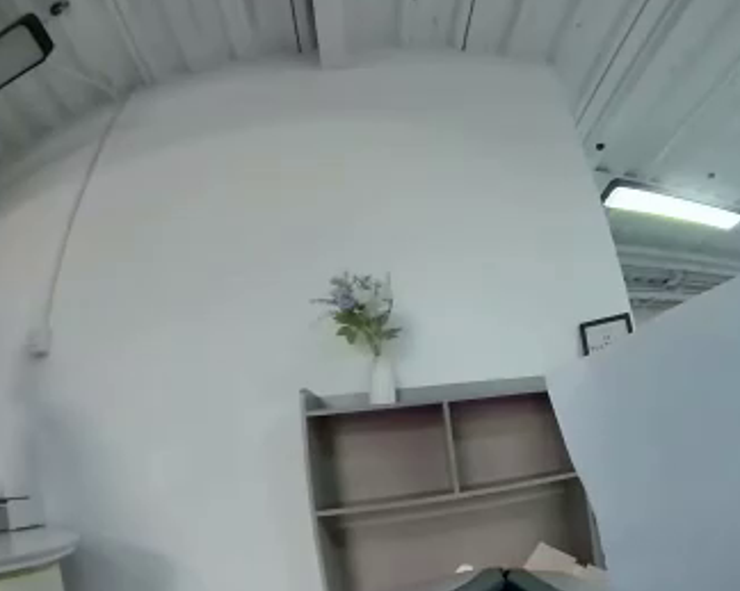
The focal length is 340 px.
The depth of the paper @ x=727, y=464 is 4 inches.
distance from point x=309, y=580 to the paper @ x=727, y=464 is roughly 35 inches
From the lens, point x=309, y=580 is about 27 inches away.
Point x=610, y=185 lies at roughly 65 inches from the camera.
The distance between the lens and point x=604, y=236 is 39 inches.
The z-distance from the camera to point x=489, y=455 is 29 inches.
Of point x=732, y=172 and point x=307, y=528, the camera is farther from point x=732, y=172.
